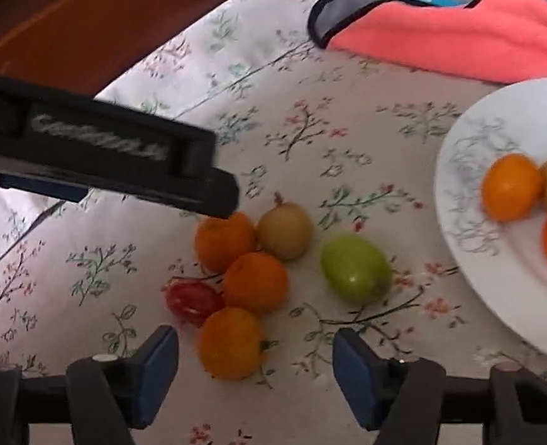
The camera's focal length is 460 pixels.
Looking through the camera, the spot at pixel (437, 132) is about 27.1 centimetres away.
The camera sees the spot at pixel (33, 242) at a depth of 30.4 centimetres.
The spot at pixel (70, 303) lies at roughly 25.6 centimetres from the camera.
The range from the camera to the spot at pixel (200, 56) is 36.0 centimetres.
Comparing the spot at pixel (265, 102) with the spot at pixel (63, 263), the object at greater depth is the spot at pixel (265, 102).
